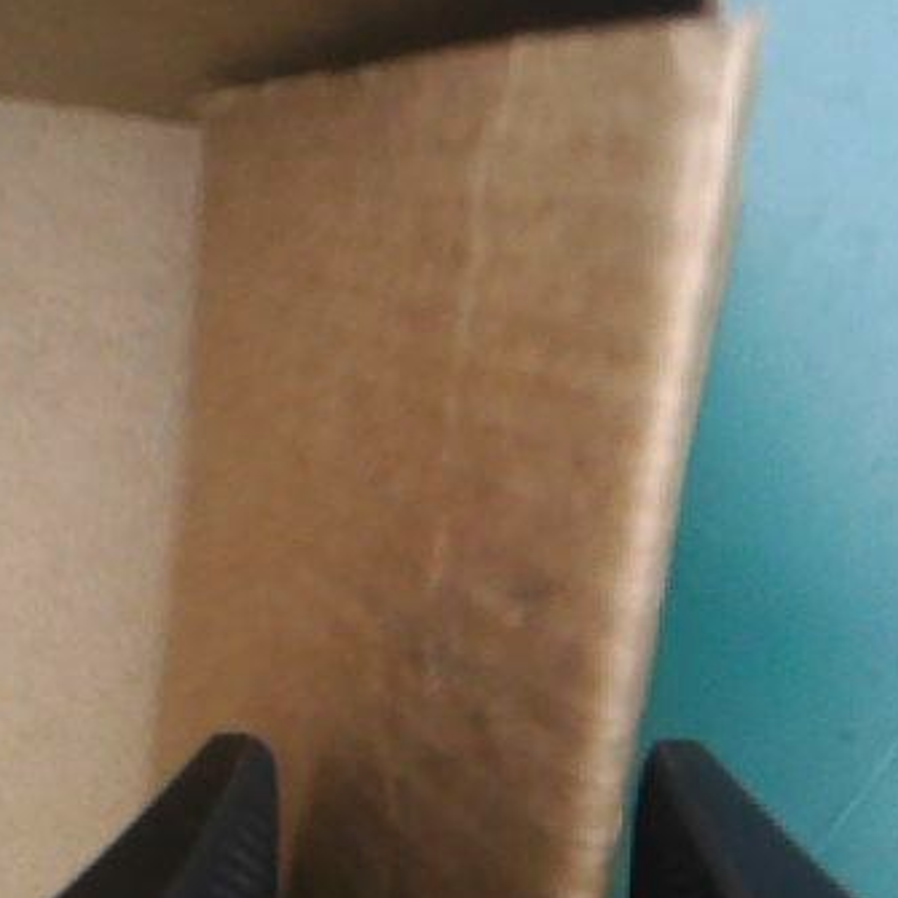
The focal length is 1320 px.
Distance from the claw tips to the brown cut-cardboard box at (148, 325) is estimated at 10.7 cm.
